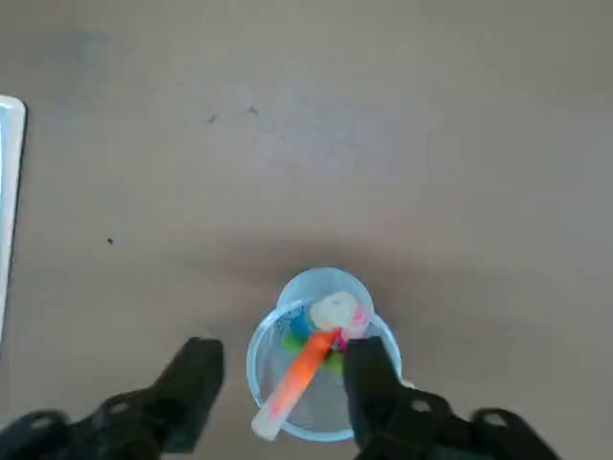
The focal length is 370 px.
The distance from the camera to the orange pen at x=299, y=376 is 0.221 m.
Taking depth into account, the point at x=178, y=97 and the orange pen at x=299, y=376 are 0.229 m apart.
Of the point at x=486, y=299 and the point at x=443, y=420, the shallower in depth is the point at x=443, y=420.
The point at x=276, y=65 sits 0.288 m from the camera.
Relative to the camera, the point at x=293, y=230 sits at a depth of 0.301 m.
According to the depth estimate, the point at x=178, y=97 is 0.294 m from the camera.
